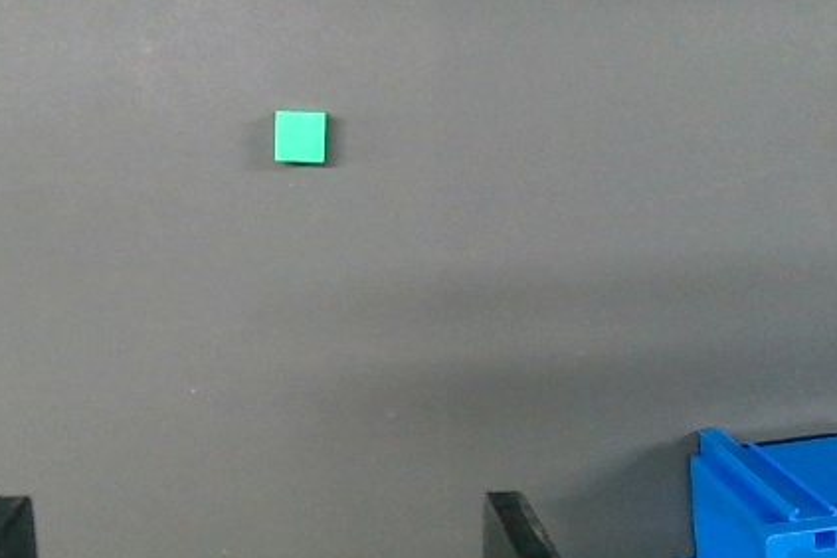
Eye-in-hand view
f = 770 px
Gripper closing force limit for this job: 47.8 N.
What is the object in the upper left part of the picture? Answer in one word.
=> Cube
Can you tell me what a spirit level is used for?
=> A spirit level is used to check whether a surface is perfectly horizontal or vertical.
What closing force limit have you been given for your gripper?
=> My gripper's closing force limit is 47.8 N.
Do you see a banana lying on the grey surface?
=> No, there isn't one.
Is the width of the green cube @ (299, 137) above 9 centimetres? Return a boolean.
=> false
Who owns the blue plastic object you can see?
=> I can't tell from the photo who owns it.
